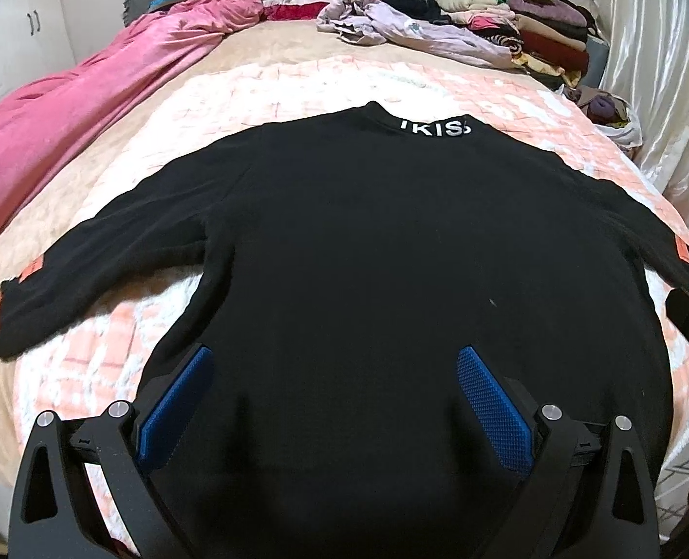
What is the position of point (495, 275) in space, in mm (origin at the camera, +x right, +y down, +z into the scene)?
(107, -2, 194)

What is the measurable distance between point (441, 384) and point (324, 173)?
0.605 feet

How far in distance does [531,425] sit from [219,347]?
0.151 m

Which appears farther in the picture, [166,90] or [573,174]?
[166,90]

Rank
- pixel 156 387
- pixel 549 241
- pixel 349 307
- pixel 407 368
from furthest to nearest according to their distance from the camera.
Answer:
pixel 549 241
pixel 349 307
pixel 407 368
pixel 156 387

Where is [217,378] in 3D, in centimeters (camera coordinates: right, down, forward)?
(-6.6, 5.3, 14.3)

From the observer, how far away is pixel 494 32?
1003mm

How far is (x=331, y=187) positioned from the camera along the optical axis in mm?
230

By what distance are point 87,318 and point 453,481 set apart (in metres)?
0.267

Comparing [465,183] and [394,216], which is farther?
[465,183]

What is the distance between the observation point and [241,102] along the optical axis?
1.217 ft

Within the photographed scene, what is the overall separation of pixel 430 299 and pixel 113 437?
175mm

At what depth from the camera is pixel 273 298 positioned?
0.584 feet

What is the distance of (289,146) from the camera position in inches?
10.19

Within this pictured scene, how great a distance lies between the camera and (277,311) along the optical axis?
0.567ft

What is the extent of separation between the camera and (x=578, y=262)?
204mm

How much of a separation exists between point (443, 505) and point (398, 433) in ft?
0.164

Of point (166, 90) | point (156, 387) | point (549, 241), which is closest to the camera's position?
point (156, 387)

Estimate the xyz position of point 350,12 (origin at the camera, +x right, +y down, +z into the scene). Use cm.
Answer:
(3.1, -93.2, 74.0)

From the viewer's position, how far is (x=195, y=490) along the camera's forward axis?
0.363 feet

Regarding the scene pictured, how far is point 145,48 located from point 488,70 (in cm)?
88.6

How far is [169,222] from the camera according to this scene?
0.194 metres

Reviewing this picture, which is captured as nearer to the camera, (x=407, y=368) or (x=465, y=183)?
(x=407, y=368)
